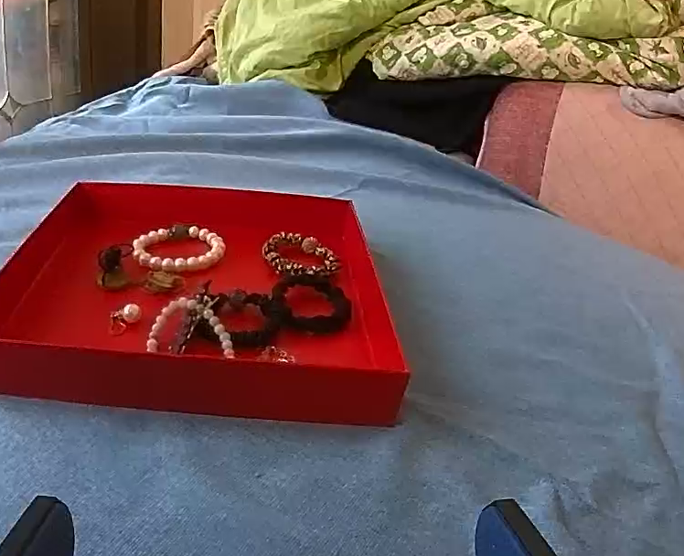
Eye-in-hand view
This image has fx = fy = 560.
Q: What distance separates point (x=418, y=179) from the camera? Round it. Answer in a sentence.
A: In camera coordinates, point (x=418, y=179) has a depth of 0.67 meters.
Q: Depth of point (x=197, y=458) from the viewer? Round it. Answer in a sentence.
A: The distance between the camera and point (x=197, y=458) comes out to 0.24 meters.
Q: camera to point (x=489, y=306) distance pls
Round it. Answer in a sentence.
A: The camera is separated from point (x=489, y=306) by 0.42 meters.
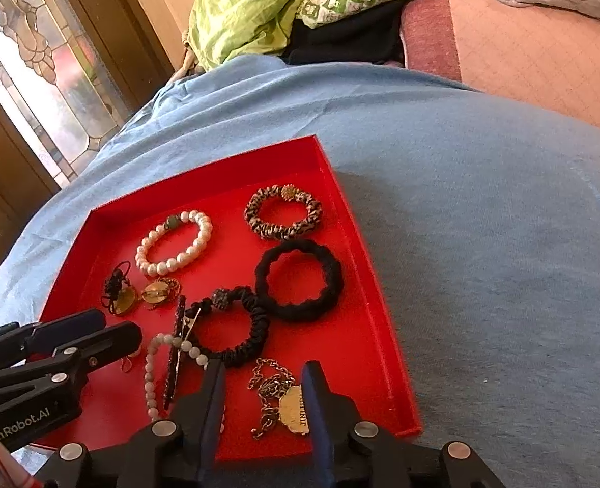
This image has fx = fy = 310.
Q: What distance separates point (x=123, y=145) from the camera? Round it. Answer in a sentence.
A: In camera coordinates, point (x=123, y=145) has a depth of 0.50 meters.
Q: Depth of point (x=5, y=208) from the viewer? Round it. Answer in a sentence.
A: The distance between the camera and point (x=5, y=208) comes out to 0.58 meters.
Q: camera to point (x=488, y=133) distance pls
Round it. Answer in a sentence.
A: The camera is separated from point (x=488, y=133) by 0.28 meters.
